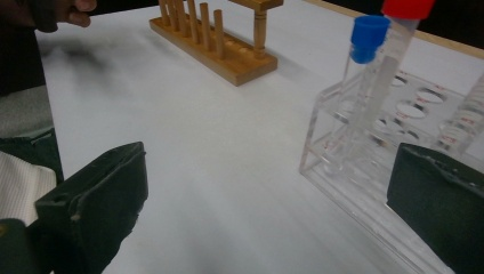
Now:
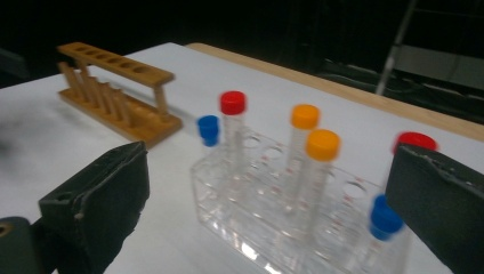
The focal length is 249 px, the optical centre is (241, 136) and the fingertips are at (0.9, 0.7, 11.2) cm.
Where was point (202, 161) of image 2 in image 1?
[336, 87]
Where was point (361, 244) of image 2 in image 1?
out of view
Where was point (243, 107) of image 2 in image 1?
[427, 13]
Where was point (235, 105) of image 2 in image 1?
[419, 4]
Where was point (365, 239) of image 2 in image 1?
out of view
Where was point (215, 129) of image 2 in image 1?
[381, 34]
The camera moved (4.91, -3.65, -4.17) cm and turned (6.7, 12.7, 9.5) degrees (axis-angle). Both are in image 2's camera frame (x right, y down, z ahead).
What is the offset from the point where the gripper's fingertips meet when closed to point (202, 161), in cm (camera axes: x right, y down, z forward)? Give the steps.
Match in image 1: (336, 87)
Lens distortion: small
Without the rotation = (336, 87) rotated by (-6.7, -12.7, -9.5) degrees = (270, 109)
Disparity in x = 270 − 202 = 68 px
Pixels from centre = 270 − 241 = 29 px
Depth = (focal length × move right − pixels from centre × move ahead) ÷ disparity = (249 × 4.91 − 29 × (-4.17)) ÷ 68 = (1222.59 − (-120.93)) ÷ 68 = 1343.52 ÷ 68 = 19.8 cm
Right of the camera = (x − centre x) × depth ÷ focal length = (202 − 241) × 19.8 ÷ 249 = -3.1 cm
Down from the camera = (y − centre y) × depth ÷ focal length = (161 − 136) × 19.8 ÷ 249 = 2.0 cm
Offset = (right, down, depth) − fingertips = (-3.1, 2.0, 19.8) − (0.9, 0.7, 11.2) = (-4.0, 1.3, 8.6) cm
If I closed now, would that point be between the fingertips? no
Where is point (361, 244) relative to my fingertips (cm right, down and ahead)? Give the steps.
Match in image 1: out of view, so can't triangulate
Depth by eye ≈ 15.0 cm
Right of the camera = (x − centre x) × depth ÷ focal length = (361 − 241) × 15.0 ÷ 249 = 7.2 cm
Down from the camera = (y − centre y) × depth ÷ focal length = (244 − 136) × 15.0 ÷ 249 = 6.5 cm
Offset = (right, down, depth) − fingertips = (7.2, 6.5, 15.0) − (0.9, 0.7, 11.2) = (6.3, 5.8, 3.8) cm
If I closed now, would that point be between the fingertips? no
